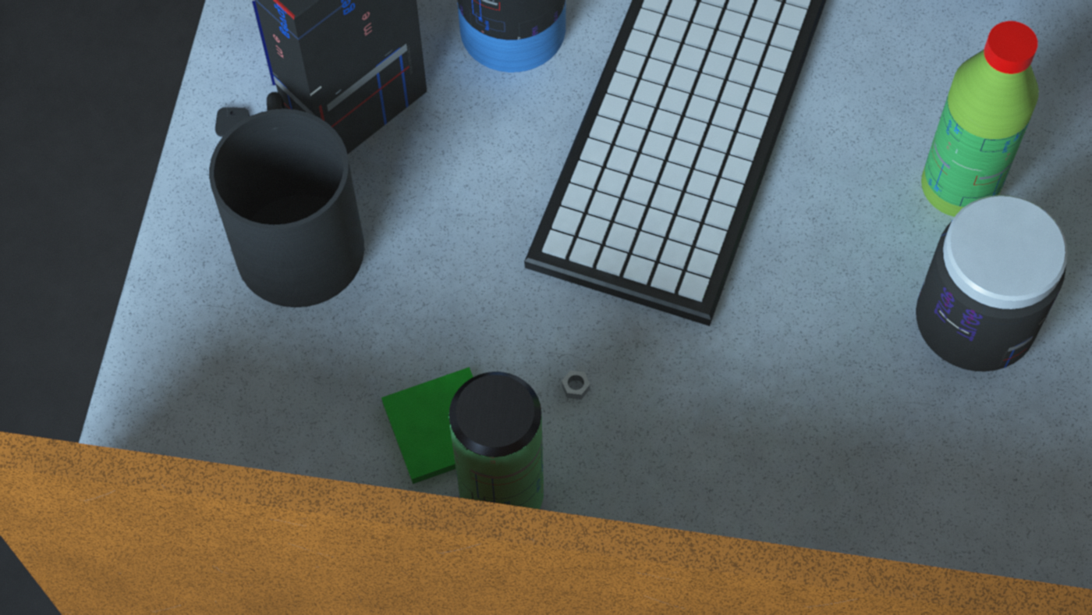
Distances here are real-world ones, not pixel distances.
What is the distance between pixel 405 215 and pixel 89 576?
1.044 feet

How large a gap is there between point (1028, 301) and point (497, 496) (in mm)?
342

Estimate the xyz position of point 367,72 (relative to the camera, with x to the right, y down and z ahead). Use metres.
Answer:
(-0.118, -0.155, 1.265)

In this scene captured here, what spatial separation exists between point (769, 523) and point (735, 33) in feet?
1.181

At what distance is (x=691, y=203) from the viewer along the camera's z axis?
4.209ft

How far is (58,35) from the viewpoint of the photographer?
2.460 m

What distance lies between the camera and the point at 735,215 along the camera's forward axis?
4.206 ft

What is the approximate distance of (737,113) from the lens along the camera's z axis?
1.314 metres

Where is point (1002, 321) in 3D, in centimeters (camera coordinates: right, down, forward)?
(28.0, 0.8, 117.2)

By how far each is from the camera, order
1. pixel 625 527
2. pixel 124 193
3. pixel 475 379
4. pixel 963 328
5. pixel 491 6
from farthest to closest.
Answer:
pixel 124 193
pixel 491 6
pixel 963 328
pixel 475 379
pixel 625 527

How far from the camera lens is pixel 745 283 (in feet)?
4.182

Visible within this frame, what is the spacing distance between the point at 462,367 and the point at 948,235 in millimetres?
322

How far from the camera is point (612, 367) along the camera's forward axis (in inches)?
49.14

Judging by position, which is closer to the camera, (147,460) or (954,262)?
(147,460)

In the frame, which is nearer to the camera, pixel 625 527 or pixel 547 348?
pixel 625 527

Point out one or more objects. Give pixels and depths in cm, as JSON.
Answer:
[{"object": "bottle", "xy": [983, 120], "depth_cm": 119.0}, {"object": "tile", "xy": [425, 424], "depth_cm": 122.1}]

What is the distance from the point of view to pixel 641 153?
1.304 meters

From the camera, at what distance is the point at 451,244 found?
1290 mm
